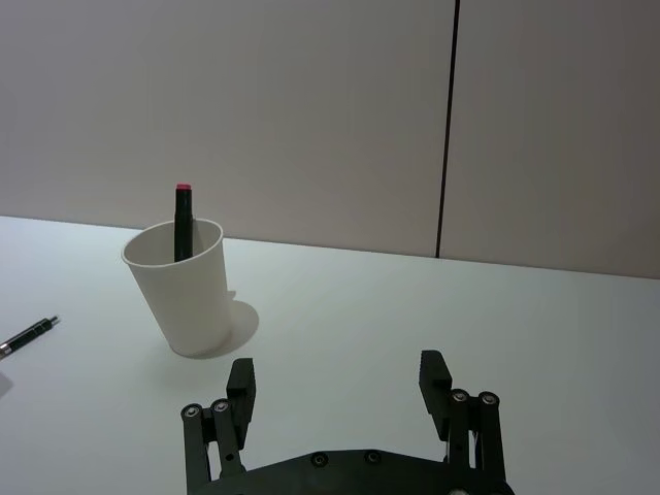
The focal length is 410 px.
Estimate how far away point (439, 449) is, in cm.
30.6
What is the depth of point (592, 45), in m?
0.370
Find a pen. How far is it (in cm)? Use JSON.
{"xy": [46, 324], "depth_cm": 44.4}
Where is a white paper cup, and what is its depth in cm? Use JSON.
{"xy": [184, 293], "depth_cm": 35.0}
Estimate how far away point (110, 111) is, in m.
0.548
